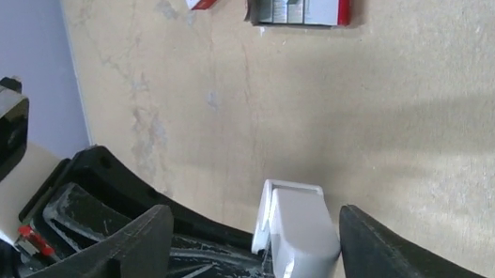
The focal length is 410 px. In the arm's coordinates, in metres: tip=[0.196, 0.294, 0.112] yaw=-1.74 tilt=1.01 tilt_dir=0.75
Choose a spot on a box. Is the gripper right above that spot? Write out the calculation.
Box: at (317, 7)
Where the gripper would land: (410, 158)
Offset right in the image ~ -0.054 m
Offset up in the image ~ 0.073 m
Image right, in the arm's axes = (cos(yaw), sin(yaw)) = (cos(-1.74), sin(-1.74)) = (-0.168, -0.986)
Image up, in the arm's axes = (-sin(yaw), cos(yaw)) = (0.986, -0.168)
Move = offset right * image right + offset up * image up = -0.054 * (-0.168, -0.986) + 0.073 * (0.986, -0.168) = (0.081, 0.041) m
New position = tip + move = (0.196, 0.294) + (0.081, 0.041) = (0.277, 0.335) m
Distance to move = sqrt(0.081**2 + 0.041**2) = 0.091 m
Lined up (within 0.02 m)? 0.091 >= 0.02, so no
